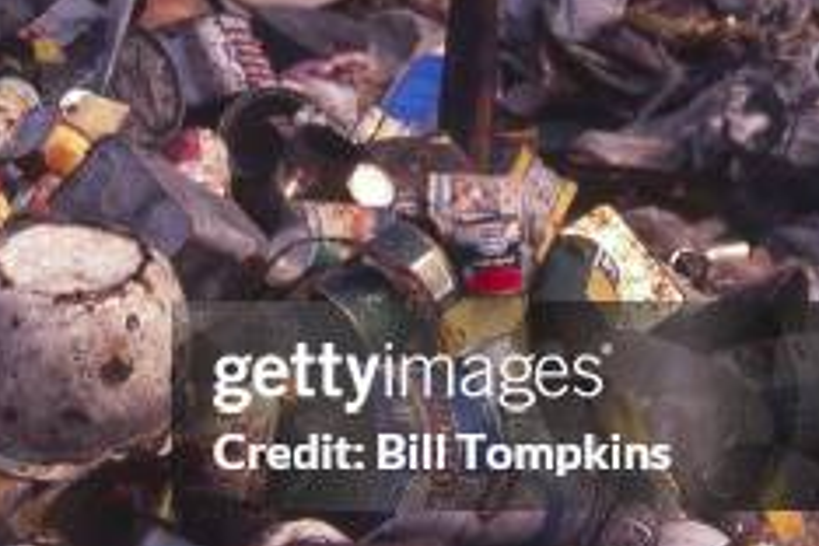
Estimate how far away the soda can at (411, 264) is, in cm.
372.3
